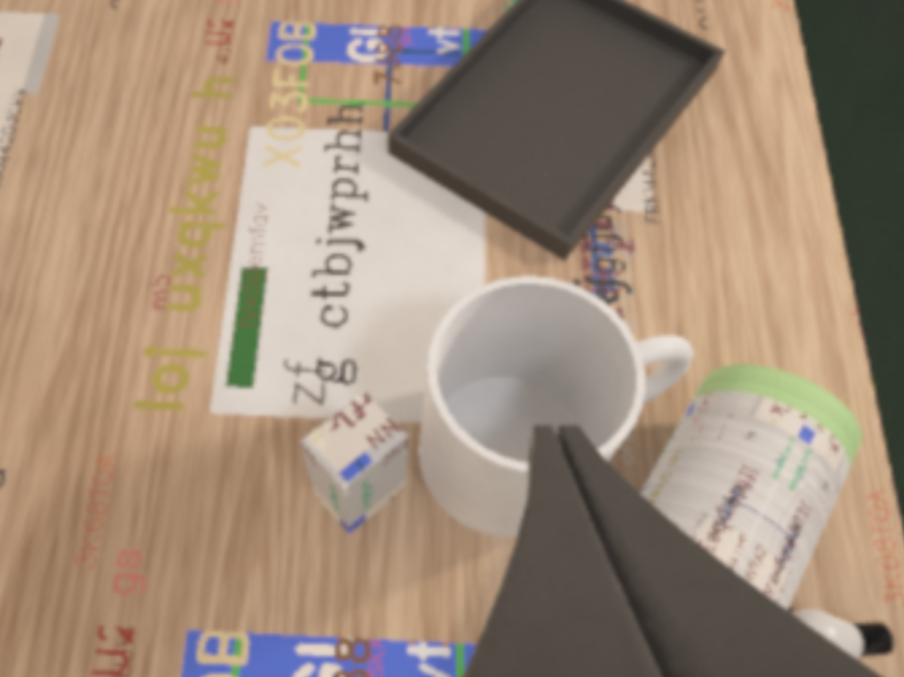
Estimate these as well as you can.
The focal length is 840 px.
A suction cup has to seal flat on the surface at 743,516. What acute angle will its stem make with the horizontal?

87°.

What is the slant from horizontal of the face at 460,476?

90°.

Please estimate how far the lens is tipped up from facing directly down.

28°.

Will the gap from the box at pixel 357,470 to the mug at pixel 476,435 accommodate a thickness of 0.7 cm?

Yep.

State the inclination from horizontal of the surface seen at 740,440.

25°.

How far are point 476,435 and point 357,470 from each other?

9.5 cm.

